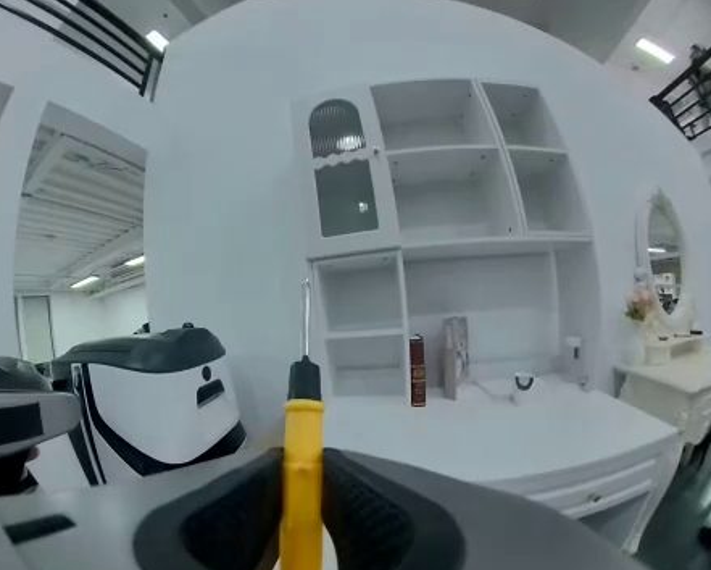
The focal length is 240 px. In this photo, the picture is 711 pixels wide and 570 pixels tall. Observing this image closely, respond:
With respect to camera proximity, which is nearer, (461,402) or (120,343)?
(120,343)

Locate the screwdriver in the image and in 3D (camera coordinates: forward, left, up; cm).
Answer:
[302,481], at (8.3, 2.0, -8.5)

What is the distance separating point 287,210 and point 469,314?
901mm

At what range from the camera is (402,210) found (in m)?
1.025

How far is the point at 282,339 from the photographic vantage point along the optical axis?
1.051 m

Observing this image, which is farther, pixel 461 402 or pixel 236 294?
pixel 236 294

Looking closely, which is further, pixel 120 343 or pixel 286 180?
pixel 286 180

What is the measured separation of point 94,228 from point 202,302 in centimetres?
301.5

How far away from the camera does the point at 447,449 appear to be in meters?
0.483

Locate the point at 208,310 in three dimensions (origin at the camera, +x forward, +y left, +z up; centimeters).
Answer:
(110.7, 75.4, -11.5)

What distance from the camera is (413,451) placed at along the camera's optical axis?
486 mm

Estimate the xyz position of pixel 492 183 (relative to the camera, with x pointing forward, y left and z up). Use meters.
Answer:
(0.866, -0.509, 0.380)

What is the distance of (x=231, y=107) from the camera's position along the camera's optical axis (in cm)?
119.2

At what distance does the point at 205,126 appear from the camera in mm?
1206

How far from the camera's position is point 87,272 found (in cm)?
294.7

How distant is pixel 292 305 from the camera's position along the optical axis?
105.6 cm

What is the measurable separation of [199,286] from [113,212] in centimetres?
245.1

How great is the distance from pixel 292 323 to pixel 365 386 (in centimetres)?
42.0
